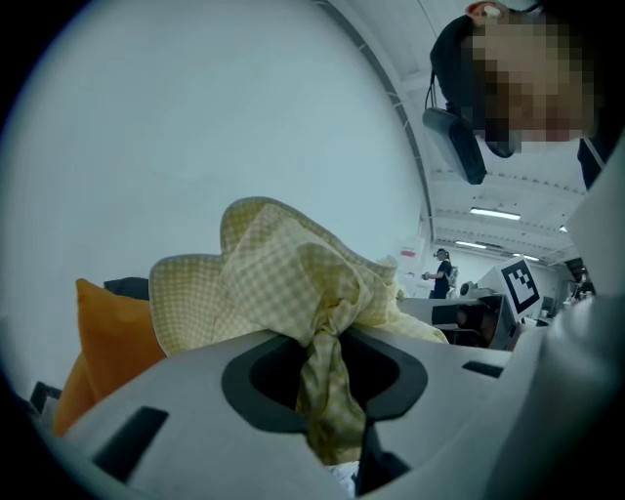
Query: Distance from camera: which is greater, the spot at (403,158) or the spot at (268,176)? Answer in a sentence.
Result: Between the spot at (403,158) and the spot at (268,176), the greater distance from the camera belongs to the spot at (403,158).
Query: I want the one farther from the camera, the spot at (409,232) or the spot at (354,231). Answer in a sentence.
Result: Of the pair the spot at (409,232) and the spot at (354,231), the one farther out is the spot at (409,232).
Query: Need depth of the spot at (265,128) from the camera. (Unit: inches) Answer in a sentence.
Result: The spot at (265,128) lies at roughly 17.4 inches from the camera.
